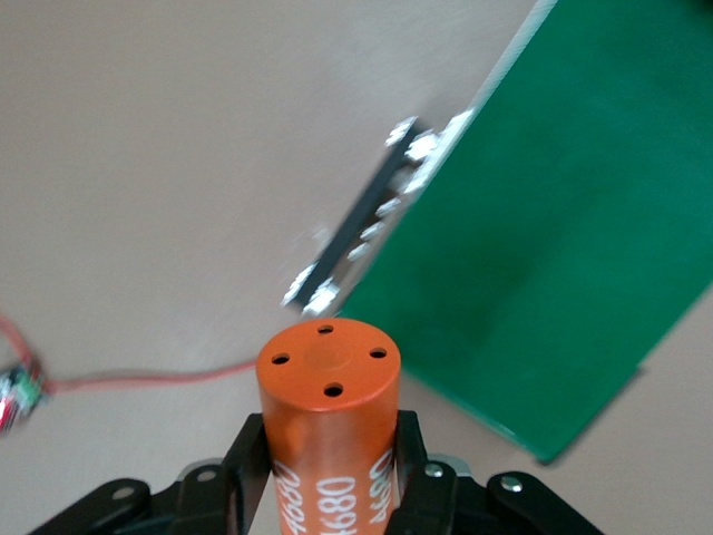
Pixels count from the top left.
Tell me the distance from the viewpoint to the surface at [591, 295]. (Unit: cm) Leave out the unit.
22.1
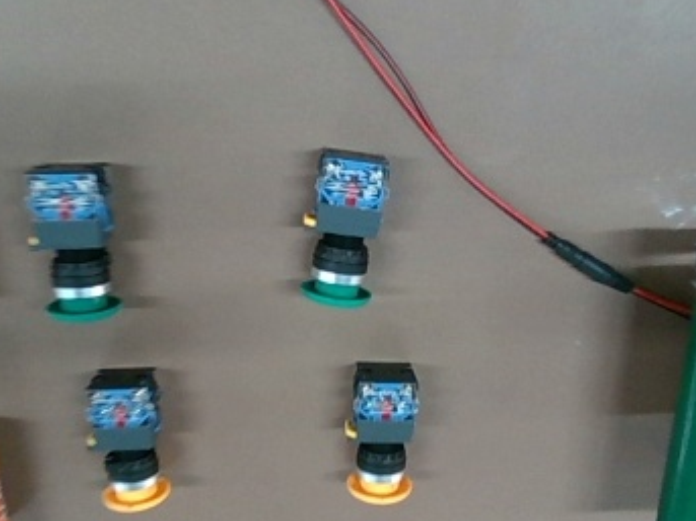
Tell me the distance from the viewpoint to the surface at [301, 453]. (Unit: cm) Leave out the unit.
47.3
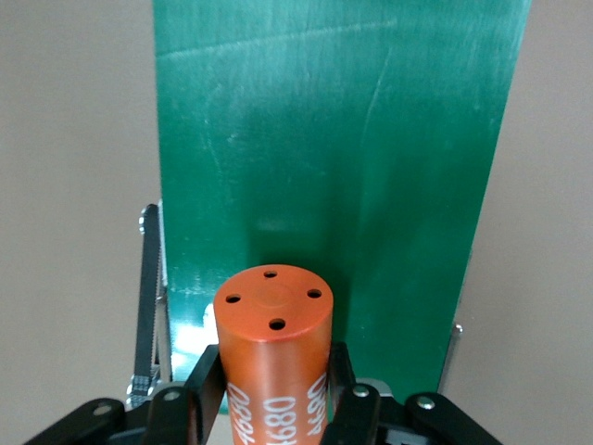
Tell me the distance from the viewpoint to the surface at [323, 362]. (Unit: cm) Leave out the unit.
13.5
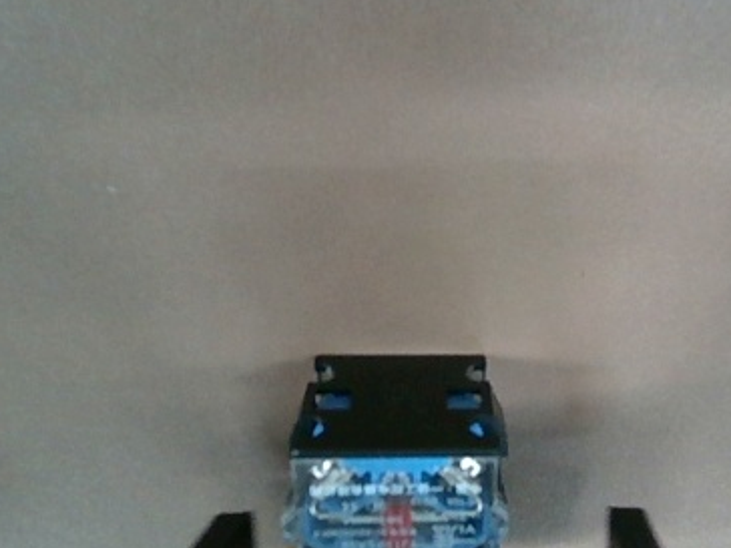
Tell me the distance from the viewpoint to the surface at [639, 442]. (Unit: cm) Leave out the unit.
15.4
